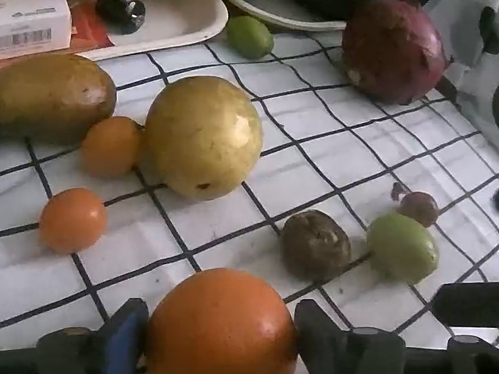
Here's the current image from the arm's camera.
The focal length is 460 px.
Swinging the camera left or right would put the dark red fruit seen at (395, 51) farther from the centre of view. Which is it?
=> left
In a left-to-right mirrored copy of this picture, which half holds the dark red fruit seen at (395, 51): left or right?
=> left
Turn the photo upside down with a half-turn. Is the yellow mango seen at (204, 137) then to the left or right of the brown wrinkled fruit seen at (315, 252)?
=> right
If the arm drove the camera straight at either of the dark red fruit seen at (395, 51) or the large orange seen at (221, 343) at the same speed, which would leave less time to stop before impact?
=> the large orange
If the camera can't move and both are equally far away, which of the lime or the dark red fruit seen at (395, 51) would need a more telephoto setting to fill the picture?
=> the lime
In a camera frame with z pointing forward, is the z-offset from the brown wrinkled fruit seen at (315, 252) to the lime positive or negative?
=> positive
